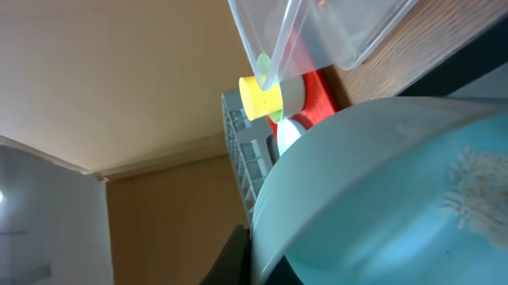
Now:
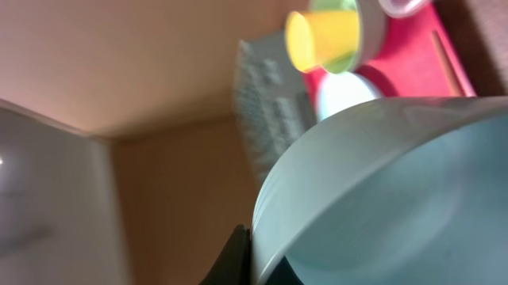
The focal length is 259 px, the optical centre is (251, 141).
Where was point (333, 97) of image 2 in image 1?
[287, 139]
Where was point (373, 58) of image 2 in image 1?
[302, 109]
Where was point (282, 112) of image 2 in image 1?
[252, 152]
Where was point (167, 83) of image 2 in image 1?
[161, 127]
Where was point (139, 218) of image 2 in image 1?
[132, 254]
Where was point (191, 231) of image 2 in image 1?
[182, 268]
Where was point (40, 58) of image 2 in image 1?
[52, 109]
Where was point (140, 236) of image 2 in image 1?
[132, 273]
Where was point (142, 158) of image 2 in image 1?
[139, 196]
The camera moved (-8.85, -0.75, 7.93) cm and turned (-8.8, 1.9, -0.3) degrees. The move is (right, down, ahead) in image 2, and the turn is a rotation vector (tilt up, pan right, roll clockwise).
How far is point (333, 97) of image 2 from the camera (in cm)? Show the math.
Match in image 1: (287, 139)
Lens distortion: small
With the camera's turn undone = (287, 139) rotated by (8.8, -1.9, 0.3) degrees = (279, 99)
Shift in x = 279 - 333 = -54 px
Pixels from centre = 279 - 251 = 28 px
Depth = (focal length × move right - pixels from centre × move ahead) / shift = (259 × (-8.85) - 28 × 7.93) / (-54) = (-2292.15 - 222.04) / (-54) = -2514.19 / (-54) = 46.6 cm
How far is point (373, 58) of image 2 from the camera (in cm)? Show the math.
Match in image 1: (302, 109)
Lens distortion: small
With the camera's turn undone = (302, 109) rotated by (8.8, -1.9, 0.3) degrees = (295, 68)
Shift in x = 295 - 373 = -78 px
Pixels from centre = 295 - 251 = 44 px
Depth = (focal length × move right - pixels from centre × move ahead) / shift = (259 × (-8.85) - 44 × 7.93) / (-78) = (-2292.15 - 348.92) / (-78) = -2641.07 / (-78) = 33.9 cm
